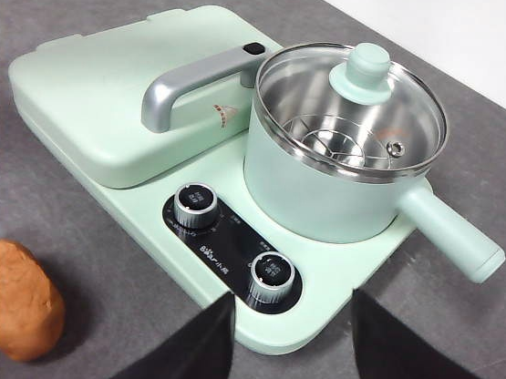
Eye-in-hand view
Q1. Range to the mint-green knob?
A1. 30.3cm.

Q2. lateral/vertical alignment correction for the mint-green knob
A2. 4.9cm right, then 5.0cm up.

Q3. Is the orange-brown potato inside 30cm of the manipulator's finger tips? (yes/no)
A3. Yes.

